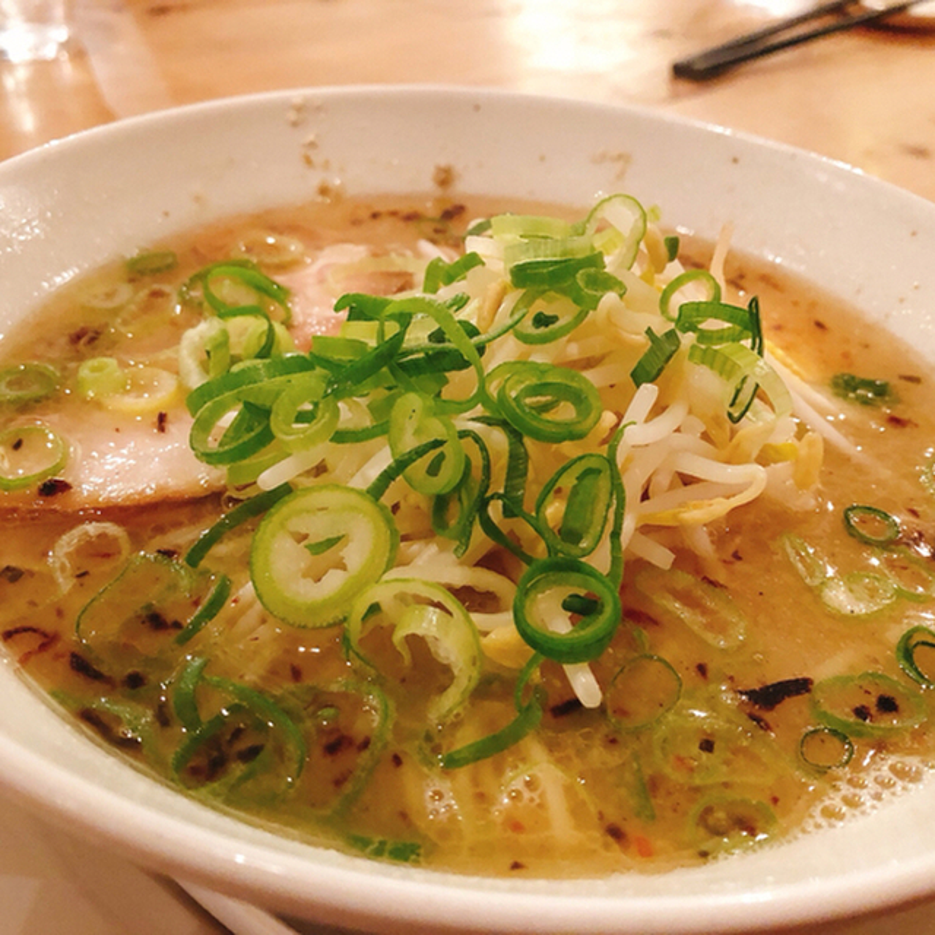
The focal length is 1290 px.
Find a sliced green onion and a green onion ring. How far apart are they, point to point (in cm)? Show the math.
Sliced green onion: pixel (322, 570), depth ≈ 17.4 cm
Green onion ring: pixel (585, 628), depth ≈ 16.3 cm
Difference in the image plane ≈ 3.5 cm
Depth difference = 17.4 - 16.3 = 1.1 cm
Distance = √(difference in the image plane² + depth difference²) = √(3.5² + 1.1²) = 3.7 cm
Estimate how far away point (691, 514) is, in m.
0.183
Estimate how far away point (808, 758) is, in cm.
16.6
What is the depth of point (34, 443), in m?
0.197
